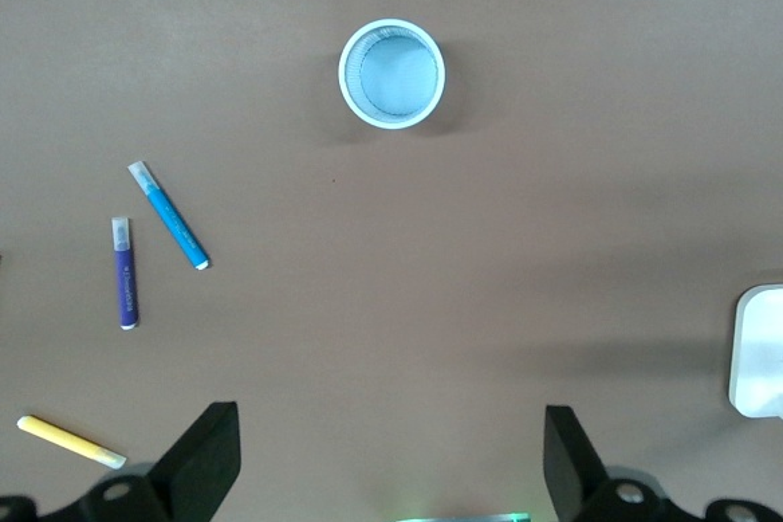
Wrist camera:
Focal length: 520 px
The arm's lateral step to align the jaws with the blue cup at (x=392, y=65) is 1.0 inches left.
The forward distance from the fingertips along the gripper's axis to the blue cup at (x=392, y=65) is 15.0 inches.
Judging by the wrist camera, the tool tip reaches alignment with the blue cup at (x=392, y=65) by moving up.
